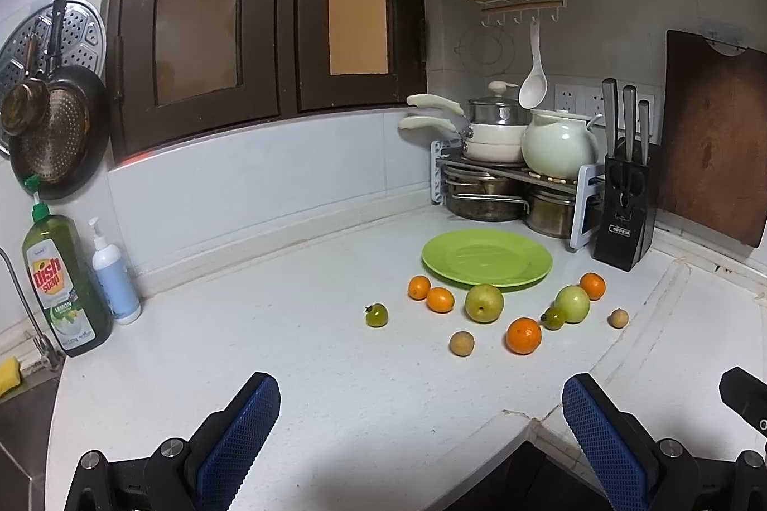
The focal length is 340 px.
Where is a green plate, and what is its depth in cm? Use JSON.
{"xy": [487, 259], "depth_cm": 58.6}
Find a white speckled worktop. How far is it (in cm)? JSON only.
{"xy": [325, 379], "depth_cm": 34.9}
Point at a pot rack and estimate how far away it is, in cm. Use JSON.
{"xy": [521, 174], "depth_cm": 65.1}
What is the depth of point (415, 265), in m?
0.579
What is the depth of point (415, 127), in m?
0.721
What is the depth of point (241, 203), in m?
0.582
